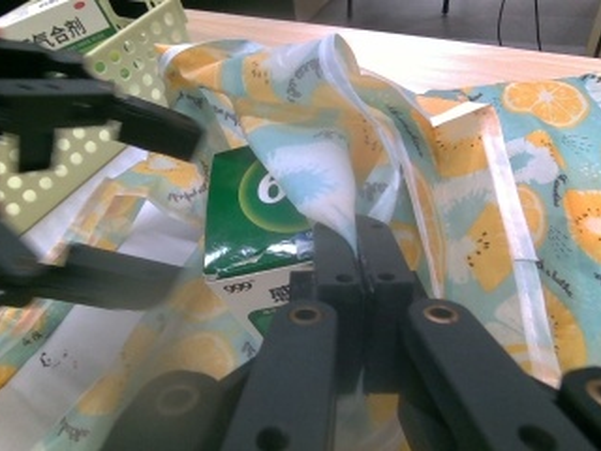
**Distance of the spot at [292, 138] from the lens? Tell me briefly.**
Estimated at 0.147 m.

**How far off is the spot at [181, 81] from whoever took this picture? Tell me briefly.**
Estimated at 0.187 m.

**Not the pixel distance, the real one: how far is the spot at [292, 138] from the spot at [301, 173]? Tell me briefly.**
Straight line: 0.027 m.

**Identify whichever of the spot at [203, 290] and the spot at [241, 280] lies farther from the camera. Answer in a sentence.**
The spot at [203, 290] is deeper.

**Along the viewing direction, how far away is the spot at [359, 106]? Tell me briefly.**
Around 0.140 m.

**Looking at this photo, what's the depth of the spot at [166, 143]? Tell me briefly.**
Looks like 0.203 m.

